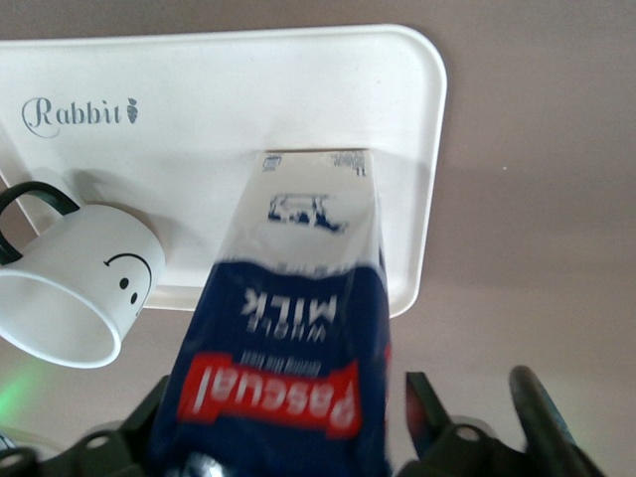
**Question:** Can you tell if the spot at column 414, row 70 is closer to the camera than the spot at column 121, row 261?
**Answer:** Yes.

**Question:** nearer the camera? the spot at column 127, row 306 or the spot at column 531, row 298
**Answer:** The spot at column 127, row 306.

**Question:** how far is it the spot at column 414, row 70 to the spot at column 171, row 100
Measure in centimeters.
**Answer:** Around 14.8 centimetres.

